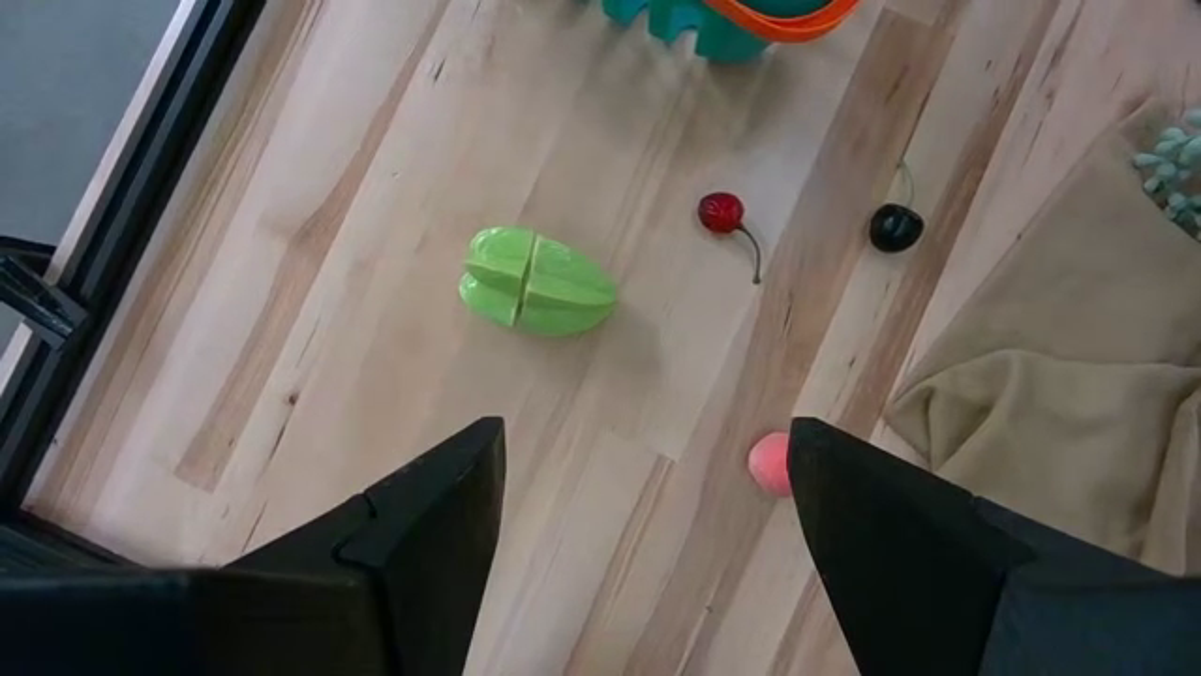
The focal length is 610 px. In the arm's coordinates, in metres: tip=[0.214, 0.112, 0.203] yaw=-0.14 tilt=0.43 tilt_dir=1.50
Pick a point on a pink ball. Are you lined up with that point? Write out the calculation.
Pink ball: pixel (770, 451)
Going straight down, the gripper lands at: (638, 411)
Error right in the picture ≈ 0.067 m
Error up in the picture ≈ -0.020 m
Picture right, in the arm's axes = (cos(yaw), sin(yaw)) = (cos(-0.14), sin(-0.14)) = (0.990, -0.140)
Picture up, in the arm's axes = (-sin(yaw), cos(yaw)) = (0.140, 0.990)
Move = error right × picture right + error up × picture up = 0.067 × (0.990, -0.140) + (-0.020) × (0.140, 0.990) = (0.064, -0.029) m
New position = tip + move = (0.214, 0.112) + (0.064, -0.029) = (0.278, 0.083) m
Distance to move = √(0.064² + (-0.029)²) = 0.070 m
Lined up (within 0.02 m)? 0.070 ≥ 0.02, so no
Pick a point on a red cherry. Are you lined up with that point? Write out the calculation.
Red cherry: pixel (719, 209)
Going straight down, the gripper lands at: (638, 411)
Error right in the picture ≈ 0.043 m
Error up in the picture ≈ 0.105 m
Picture right, in the arm's axes = (cos(yaw), sin(yaw)) = (cos(-0.14), sin(-0.14)) = (0.990, -0.140)
Picture up, in the arm's axes = (-sin(yaw), cos(yaw)) = (0.140, 0.990)
Move = error right × picture right + error up × picture up = 0.043 × (0.990, -0.140) + 0.105 × (0.140, 0.990) = (0.057, 0.098) m
New position = tip + move = (0.214, 0.112) + (0.057, 0.098) = (0.271, 0.210) m
Distance to move = √(0.057² + 0.098²) = 0.113 m
Lined up (within 0.02 m)? 0.113 ≥ 0.02, so no
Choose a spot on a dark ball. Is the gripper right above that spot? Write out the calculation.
Dark ball: pixel (894, 231)
Going straight down, the gripper lands at: (638, 411)
Error right in the picture ≈ 0.132 m
Error up in the picture ≈ 0.092 m
Picture right, in the arm's axes = (cos(yaw), sin(yaw)) = (cos(-0.14), sin(-0.14)) = (0.990, -0.140)
Picture up, in the arm's axes = (-sin(yaw), cos(yaw)) = (0.140, 0.990)
Move = error right × picture right + error up × picture up = 0.132 × (0.990, -0.140) + 0.092 × (0.140, 0.990) = (0.144, 0.073) m
New position = tip + move = (0.214, 0.112) + (0.144, 0.073) = (0.358, 0.185) m
Distance to move = √(0.144² + 0.073²) = 0.161 m
Lined up (within 0.02 m)? 0.161 ≥ 0.02, so no
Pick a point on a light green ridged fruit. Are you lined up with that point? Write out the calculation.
Light green ridged fruit: pixel (535, 288)
Going straight down, the gripper lands at: (638, 411)
Error right in the picture ≈ -0.049 m
Error up in the picture ≈ 0.060 m
Picture right, in the arm's axes = (cos(yaw), sin(yaw)) = (cos(-0.14), sin(-0.14)) = (0.990, -0.140)
Picture up, in the arm's axes = (-sin(yaw), cos(yaw)) = (0.140, 0.990)
Move = error right × picture right + error up × picture up = -0.049 × (0.990, -0.140) + 0.060 × (0.140, 0.990) = (-0.040, 0.066) m
New position = tip + move = (0.214, 0.112) + (-0.040, 0.066) = (0.174, 0.178) m
Distance to move = √((-0.040)² + 0.066²) = 0.077 m
Lined up (within 0.02 m)? 0.077 ≥ 0.02, so no
